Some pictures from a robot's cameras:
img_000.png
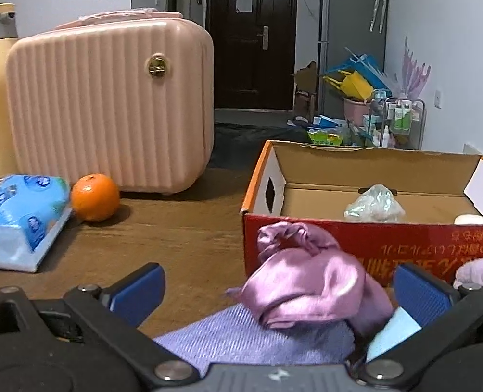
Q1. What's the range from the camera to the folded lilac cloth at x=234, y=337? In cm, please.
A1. 21.2

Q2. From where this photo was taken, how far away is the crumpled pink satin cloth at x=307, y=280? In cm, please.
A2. 22.1

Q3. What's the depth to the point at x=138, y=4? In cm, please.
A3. 245.0

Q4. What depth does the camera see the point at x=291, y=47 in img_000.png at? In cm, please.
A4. 438.4

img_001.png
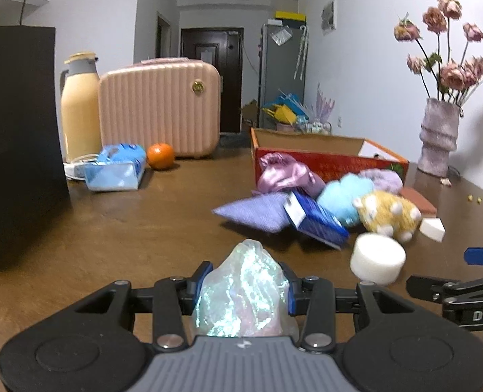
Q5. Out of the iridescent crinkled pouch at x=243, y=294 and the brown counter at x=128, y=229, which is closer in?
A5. iridescent crinkled pouch

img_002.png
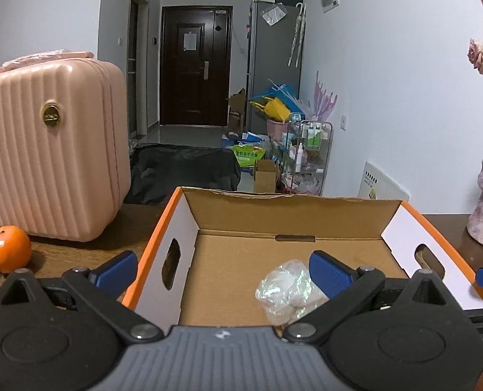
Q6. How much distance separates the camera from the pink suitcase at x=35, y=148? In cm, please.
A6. 23.8

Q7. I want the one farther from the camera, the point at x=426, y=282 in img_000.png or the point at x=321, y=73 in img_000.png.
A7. point at x=321, y=73 in img_000.png

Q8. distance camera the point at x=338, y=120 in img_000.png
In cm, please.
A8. 279.3

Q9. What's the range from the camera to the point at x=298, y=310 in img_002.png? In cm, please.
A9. 20.8

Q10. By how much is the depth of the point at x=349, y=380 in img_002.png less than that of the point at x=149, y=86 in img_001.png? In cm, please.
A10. 48.1

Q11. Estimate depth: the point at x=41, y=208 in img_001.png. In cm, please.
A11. 32.9

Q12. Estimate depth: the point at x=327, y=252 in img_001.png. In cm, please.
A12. 28.6

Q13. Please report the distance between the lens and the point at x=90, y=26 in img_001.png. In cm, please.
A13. 203.8

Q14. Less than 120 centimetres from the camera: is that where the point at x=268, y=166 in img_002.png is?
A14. no

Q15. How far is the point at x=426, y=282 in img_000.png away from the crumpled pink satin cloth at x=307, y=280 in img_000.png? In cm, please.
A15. 11.6

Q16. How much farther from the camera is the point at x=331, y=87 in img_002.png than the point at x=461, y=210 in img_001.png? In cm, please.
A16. 140.6

